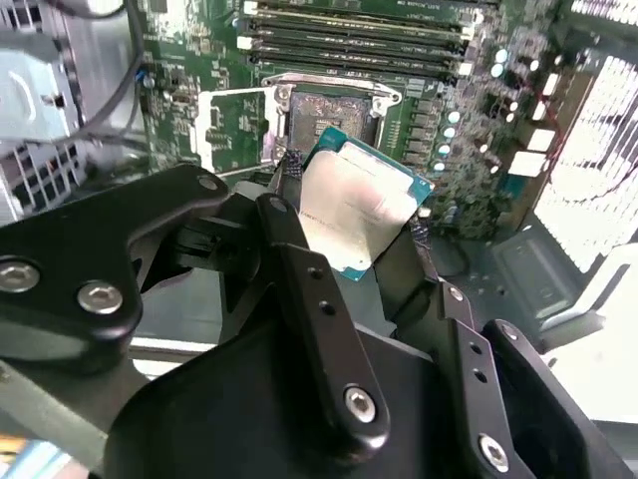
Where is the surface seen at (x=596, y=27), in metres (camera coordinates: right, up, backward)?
(0.162, 0.122, -0.227)

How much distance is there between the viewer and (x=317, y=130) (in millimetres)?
303

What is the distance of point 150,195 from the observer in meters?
0.088

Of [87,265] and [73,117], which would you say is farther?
[73,117]

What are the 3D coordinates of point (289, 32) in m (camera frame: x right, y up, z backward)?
(-0.019, 0.138, -0.265)

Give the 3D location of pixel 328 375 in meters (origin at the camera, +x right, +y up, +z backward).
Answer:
(0.002, -0.022, -0.063)

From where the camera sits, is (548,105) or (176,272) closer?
(176,272)

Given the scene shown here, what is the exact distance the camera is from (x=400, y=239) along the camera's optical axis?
0.150 meters

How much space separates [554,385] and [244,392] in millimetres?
78

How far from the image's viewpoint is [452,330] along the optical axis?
9.7 cm

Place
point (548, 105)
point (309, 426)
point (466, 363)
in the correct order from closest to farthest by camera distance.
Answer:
point (309, 426) → point (466, 363) → point (548, 105)

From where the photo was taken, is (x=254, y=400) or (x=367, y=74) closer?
(x=254, y=400)

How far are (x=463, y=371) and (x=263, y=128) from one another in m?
0.262

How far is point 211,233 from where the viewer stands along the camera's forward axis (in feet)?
0.330

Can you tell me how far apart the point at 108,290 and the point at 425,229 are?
0.118 m

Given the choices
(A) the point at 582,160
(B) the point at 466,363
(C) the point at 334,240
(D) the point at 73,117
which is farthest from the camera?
(A) the point at 582,160

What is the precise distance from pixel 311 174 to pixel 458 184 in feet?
0.747

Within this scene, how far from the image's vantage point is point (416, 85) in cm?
28.6

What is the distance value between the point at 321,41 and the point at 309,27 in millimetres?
12

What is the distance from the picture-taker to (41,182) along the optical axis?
0.288m

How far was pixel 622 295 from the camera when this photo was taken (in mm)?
220

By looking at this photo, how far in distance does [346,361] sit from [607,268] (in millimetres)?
212

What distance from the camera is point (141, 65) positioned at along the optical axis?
11.14 inches
